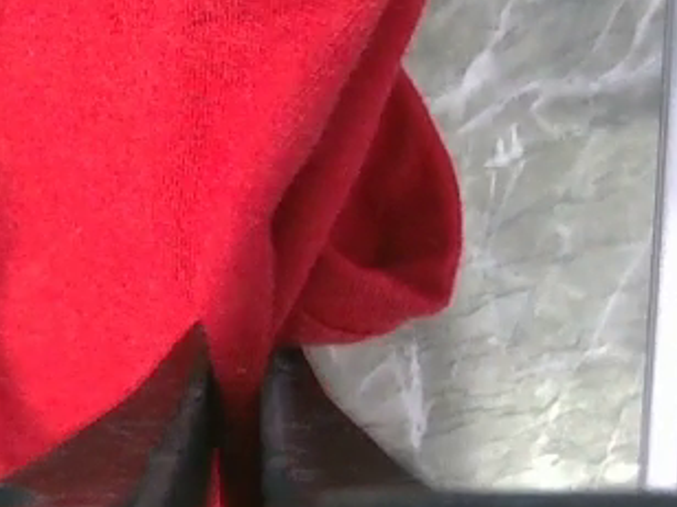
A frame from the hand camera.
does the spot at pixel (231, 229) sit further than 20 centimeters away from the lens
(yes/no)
No.
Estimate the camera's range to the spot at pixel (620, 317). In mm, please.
218 millimeters.
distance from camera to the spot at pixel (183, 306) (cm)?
16.5 centimeters.
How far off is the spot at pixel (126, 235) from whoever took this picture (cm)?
16.3 centimeters.
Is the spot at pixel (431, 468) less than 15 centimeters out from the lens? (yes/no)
No.
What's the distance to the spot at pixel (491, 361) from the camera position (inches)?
8.8 inches.
